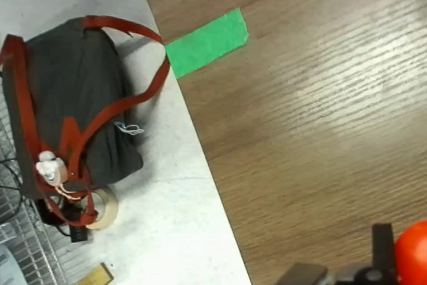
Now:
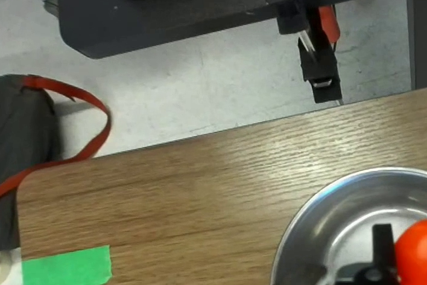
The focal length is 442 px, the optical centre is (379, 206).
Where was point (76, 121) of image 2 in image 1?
[138, 59]
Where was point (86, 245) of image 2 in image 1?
[218, 14]
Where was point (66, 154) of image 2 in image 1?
[137, 91]
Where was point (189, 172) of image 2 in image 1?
out of view
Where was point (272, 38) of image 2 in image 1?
out of view
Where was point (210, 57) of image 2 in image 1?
out of view
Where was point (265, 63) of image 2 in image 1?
out of view
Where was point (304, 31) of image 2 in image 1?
out of view
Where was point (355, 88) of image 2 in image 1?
out of view
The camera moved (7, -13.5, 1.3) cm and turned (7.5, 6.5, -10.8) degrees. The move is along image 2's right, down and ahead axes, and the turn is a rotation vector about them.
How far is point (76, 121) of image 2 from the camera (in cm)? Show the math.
In image 1: (138, 59)
Lens distortion: small
With the camera's turn undone = (138, 59) rotated by (-7.5, -6.5, 10.8) degrees = (109, 65)
Disparity in y = 65 - 121 = -56 px
Pixels from centre = 65 - 206 = -141 px
Depth = (focal length * move down - pixels from centre * move ahead) / disparity = (442 * (-13.5) - (-141) * 1.3) / (-56) = (-5967 - (-183.3)) / (-56) = -5783.7 / (-56) = 103.3 cm
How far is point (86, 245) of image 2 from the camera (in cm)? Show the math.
In image 1: (218, 14)
Lens distortion: small
With the camera's turn undone = (218, 14) rotated by (-7.5, -6.5, 10.8) degrees = (203, 42)
Disparity in y = 42 - 245 = -203 px
Pixels from centre = 42 - 206 = -164 px
Depth = (focal length * move down - pixels from centre * move ahead) / disparity = (442 * (-13.5) - (-164) * 1.3) / (-203) = (-5967 - (-213.2)) / (-203) = -5753.8 / (-203) = 28.3 cm
